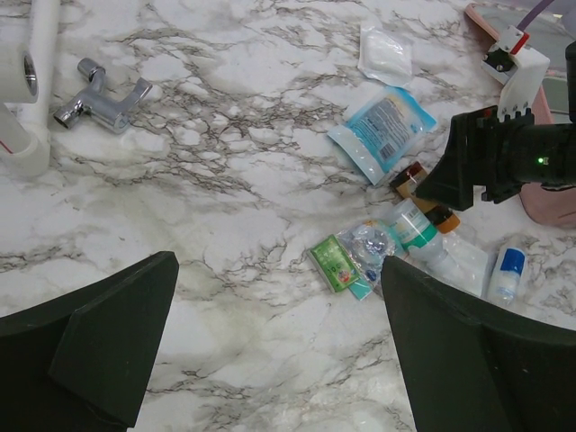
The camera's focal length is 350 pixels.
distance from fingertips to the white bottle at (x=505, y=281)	432 millimeters
